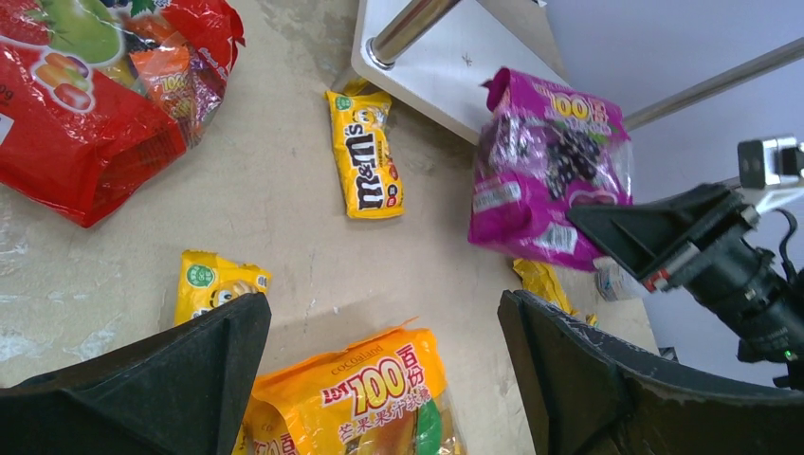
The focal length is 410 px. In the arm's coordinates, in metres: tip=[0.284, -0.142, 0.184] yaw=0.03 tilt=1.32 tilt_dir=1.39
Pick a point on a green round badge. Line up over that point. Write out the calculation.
Green round badge: pixel (199, 272)
Going straight down, the gripper lands at: (233, 348)
Offset right in the picture ≈ -0.036 m
Offset up in the picture ≈ 0.040 m
Picture right, in the arm's axes = (cos(yaw), sin(yaw)) = (cos(0.03), sin(0.03)) = (1.000, 0.030)
Picture up, in the arm's axes = (-sin(yaw), cos(yaw)) = (-0.030, 1.000)
Move = offset right × picture right + offset up × picture up = -0.036 × (1.000, 0.030) + 0.040 × (-0.030, 1.000) = (-0.037, 0.039) m
Goal = tip + move = (0.284, -0.142) + (-0.037, 0.039) = (0.247, -0.103) m
Length of the move = √((-0.037)² + 0.039²) = 0.054 m
Lined up already (within 0.02 m)? 0.054 ≥ 0.02, so no
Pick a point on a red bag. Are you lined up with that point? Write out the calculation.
Red bag: pixel (116, 70)
Going straight down, the gripper lands at: (233, 348)
Offset right in the picture ≈ -0.105 m
Offset up in the picture ≈ 0.130 m
Picture right, in the arm's axes = (cos(yaw), sin(yaw)) = (cos(0.03), sin(0.03)) = (1.000, 0.030)
Picture up, in the arm's axes = (-sin(yaw), cos(yaw)) = (-0.030, 1.000)
Move = offset right × picture right + offset up × picture up = -0.105 × (1.000, 0.030) + 0.130 × (-0.030, 1.000) = (-0.109, 0.127) m
Goal = tip + move = (0.284, -0.142) + (-0.109, 0.127) = (0.175, -0.015) m
Length of the move = √((-0.109)² + 0.127²) = 0.167 m
Lined up (within 0.02 m)? 0.167 ≥ 0.02, so no
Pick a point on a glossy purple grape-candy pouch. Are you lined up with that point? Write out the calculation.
Glossy purple grape-candy pouch: pixel (554, 154)
Going straight down, the gripper lands at: (233, 348)
Offset right in the picture ≈ 0.187 m
Offset up in the picture ≈ 0.158 m
Picture right, in the arm's axes = (cos(yaw), sin(yaw)) = (cos(0.03), sin(0.03)) = (1.000, 0.030)
Picture up, in the arm's axes = (-sin(yaw), cos(yaw)) = (-0.030, 1.000)
Move = offset right × picture right + offset up × picture up = 0.187 × (1.000, 0.030) + 0.158 × (-0.030, 1.000) = (0.182, 0.164) m
Goal = tip + move = (0.284, -0.142) + (0.182, 0.164) = (0.466, 0.022) m
Length of the move = √(0.182² + 0.164²) = 0.245 m
Lined up (within 0.02 m)? 0.245 ≥ 0.02, so no
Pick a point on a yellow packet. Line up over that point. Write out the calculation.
Yellow packet: pixel (367, 170)
Going straight down, the gripper lands at: (233, 348)
Offset right in the picture ≈ 0.082 m
Offset up in the picture ≈ 0.159 m
Picture right, in the arm's axes = (cos(yaw), sin(yaw)) = (cos(0.03), sin(0.03)) = (1.000, 0.030)
Picture up, in the arm's axes = (-sin(yaw), cos(yaw)) = (-0.030, 1.000)
Move = offset right × picture right + offset up × picture up = 0.082 × (1.000, 0.030) + 0.159 × (-0.030, 1.000) = (0.077, 0.161) m
Goal = tip + move = (0.284, -0.142) + (0.077, 0.161) = (0.361, 0.019) m
Length of the move = √(0.077² + 0.161²) = 0.178 m
Lined up already (within 0.02 m)? 0.178 ≥ 0.02, so no
